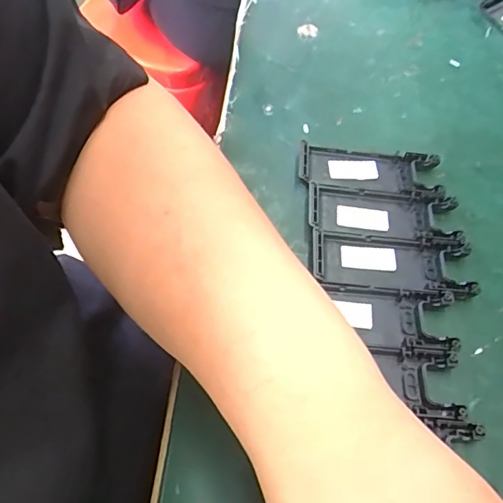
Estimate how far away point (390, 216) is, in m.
0.318
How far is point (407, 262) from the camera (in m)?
0.298
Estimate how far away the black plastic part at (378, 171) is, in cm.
34.3
